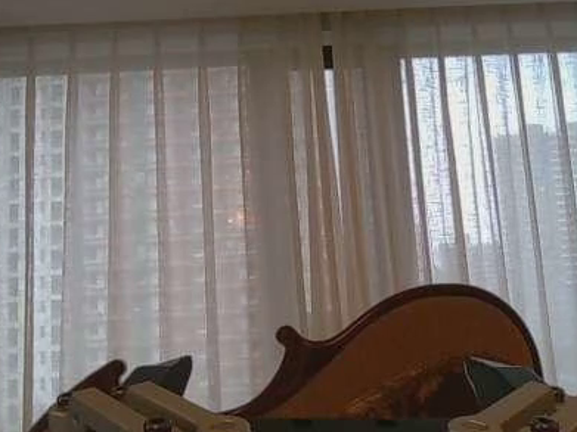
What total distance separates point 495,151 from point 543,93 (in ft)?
1.15

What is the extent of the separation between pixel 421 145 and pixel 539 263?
0.71 meters

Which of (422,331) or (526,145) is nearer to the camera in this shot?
(422,331)

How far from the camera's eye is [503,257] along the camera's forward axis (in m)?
2.43

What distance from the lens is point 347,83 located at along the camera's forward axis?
2.59m

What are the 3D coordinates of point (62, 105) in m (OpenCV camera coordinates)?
(-0.984, -0.483, 2.556)

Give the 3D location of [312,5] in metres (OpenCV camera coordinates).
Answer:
(0.097, -0.843, 2.329)

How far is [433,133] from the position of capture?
2545 millimetres

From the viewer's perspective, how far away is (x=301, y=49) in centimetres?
260.3

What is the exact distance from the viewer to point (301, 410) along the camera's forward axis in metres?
1.73

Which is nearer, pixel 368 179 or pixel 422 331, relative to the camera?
pixel 422 331

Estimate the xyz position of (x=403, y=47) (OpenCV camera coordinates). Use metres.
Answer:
(0.522, -0.759, 2.615)

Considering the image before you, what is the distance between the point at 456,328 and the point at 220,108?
1406 millimetres

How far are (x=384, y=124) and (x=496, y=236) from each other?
68.9 centimetres

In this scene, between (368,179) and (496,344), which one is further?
(368,179)

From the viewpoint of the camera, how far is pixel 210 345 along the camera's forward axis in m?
2.37

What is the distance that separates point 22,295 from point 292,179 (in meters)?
1.23

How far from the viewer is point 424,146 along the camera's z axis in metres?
2.54

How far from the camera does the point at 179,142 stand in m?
2.53

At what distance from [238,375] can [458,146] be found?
53.70 inches

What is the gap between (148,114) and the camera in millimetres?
2549
